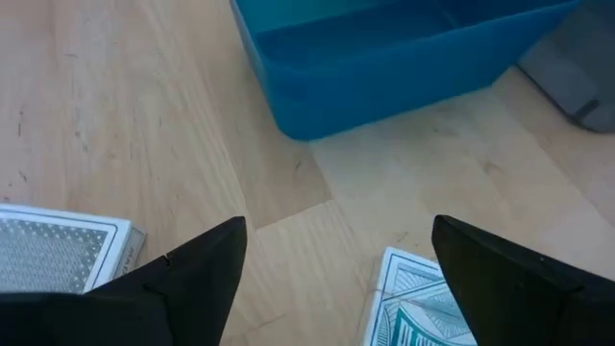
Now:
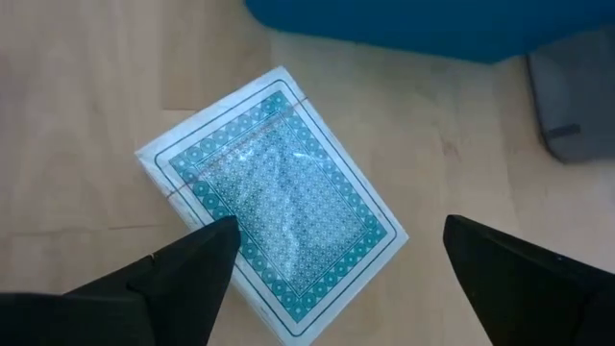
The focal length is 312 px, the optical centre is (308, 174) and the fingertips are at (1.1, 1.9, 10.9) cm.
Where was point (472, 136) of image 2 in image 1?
[503, 147]
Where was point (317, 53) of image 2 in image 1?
[349, 146]
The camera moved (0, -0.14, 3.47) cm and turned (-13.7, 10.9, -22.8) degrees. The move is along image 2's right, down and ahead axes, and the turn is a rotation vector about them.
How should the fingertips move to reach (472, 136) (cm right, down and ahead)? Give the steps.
Match in image 1: (503, 147)
Lens distortion: small
Without the rotation = (503, 147) rotated by (13.7, -10.9, 22.8) degrees = (442, 140)
Shift in x = 442 - 472 = -30 px
Pixels from centre = 442 - 308 = 134 px
Depth = (focal length · move right - pixels from centre · move ahead) / shift = (312 · 0 - 134 · 3.47) / (-30) = (0 - 464.98) / (-30) = -464.98 / (-30) = 15.5 cm
Right of the camera = (x - centre x) · depth / focal length = (472 - 308) · 15.5 / 312 = 8.1 cm
Down from the camera = (y - centre y) · depth / focal length = (136 - 174) · 15.5 / 312 = -1.9 cm
Offset = (right, down, depth) - fingertips = (8.1, -1.9, 15.5) - (1.1, 1.9, 10.9) = (7.0, -3.8, 4.6) cm
Between the fingers? no
